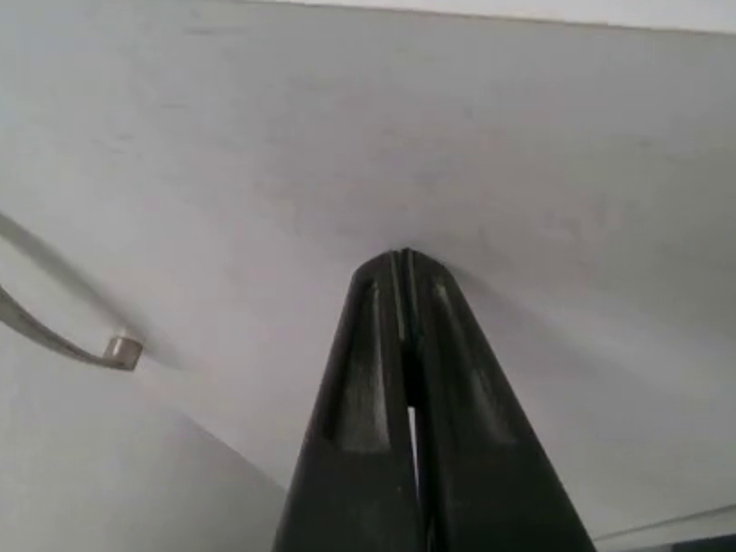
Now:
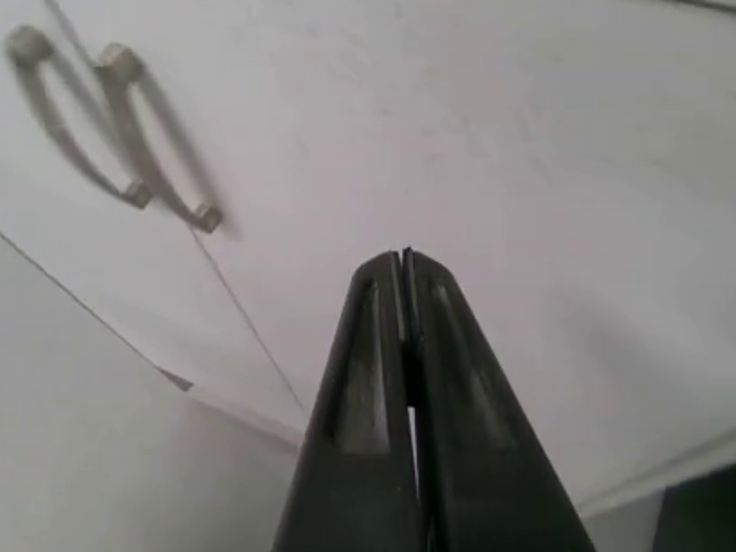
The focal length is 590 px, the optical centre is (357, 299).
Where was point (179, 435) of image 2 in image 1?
[172, 445]
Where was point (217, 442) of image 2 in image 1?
[212, 453]
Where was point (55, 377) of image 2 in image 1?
[44, 384]
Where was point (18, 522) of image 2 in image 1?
[5, 535]
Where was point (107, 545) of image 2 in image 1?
out of view
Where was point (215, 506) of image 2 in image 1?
[209, 520]
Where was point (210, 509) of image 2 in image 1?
[204, 524]
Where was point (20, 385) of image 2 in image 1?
[9, 391]
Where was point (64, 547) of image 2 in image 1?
out of view
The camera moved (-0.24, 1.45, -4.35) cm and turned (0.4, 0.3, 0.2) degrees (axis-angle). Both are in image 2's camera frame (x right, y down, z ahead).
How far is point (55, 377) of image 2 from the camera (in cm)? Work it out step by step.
Same point in image 1: (44, 384)
Lens distortion: small
Corrected for the turn = (44, 384) rotated by (-0.4, -0.3, -0.2) degrees = (40, 390)
Shift in x = 40 − 55 = -15 px
Pixels from centre = 40 − 357 = -317 px
Depth = (focal length × move right − pixels from centre × move ahead) / shift = (590 × (-0.24) − (-317) × (-4.35)) / (-15) = (-141.6 − 1378.95) / (-15) = -1520.55 / (-15) = 101.4 cm
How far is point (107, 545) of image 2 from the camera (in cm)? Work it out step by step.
Same point in image 1: out of view, so can't triangulate
Depth ≈ 89.4 cm
